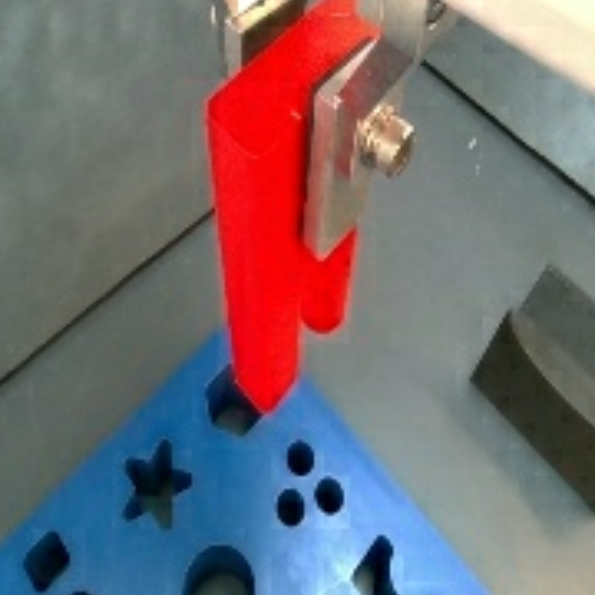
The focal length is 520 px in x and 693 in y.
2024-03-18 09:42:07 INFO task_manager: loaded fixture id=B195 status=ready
> From where this photo was taken, how far away is the blue board near (229, 547)?
Around 0.316 m.
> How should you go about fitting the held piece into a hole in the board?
Line its end up with the hole of matching shape, then lower it gently and straight without forcing it.
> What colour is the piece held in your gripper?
The piece in the gripper is bright red.
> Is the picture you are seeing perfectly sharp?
No, it looks a little soft and low in resolution, though the main shapes are still clear.
> For this image, is the camera closer to the spot at (580, 1) or not, when compared with the spot at (424, 14)?
yep
> How much distance lies between the spot at (490, 398) and the blue board near (229, 547), point to point?
Close to 0.239 m.
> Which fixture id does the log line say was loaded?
Fixture id B195.
